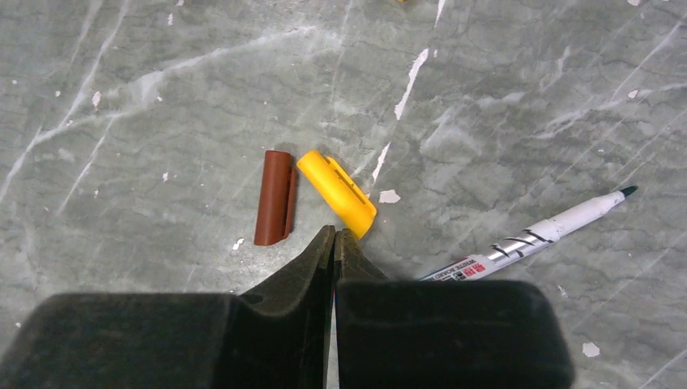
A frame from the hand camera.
* **width across the brown pen cap at column 274, row 197:** 1.5 centimeters
* **physical length of the brown pen cap at column 274, row 197:** 4.1 centimeters
* **camera depth of the yellow pen cap at column 336, row 192:** 14.8 centimeters
* **3D distance between the uncapped white pen at column 535, row 239 and the yellow pen cap at column 336, row 192:** 8.4 centimeters
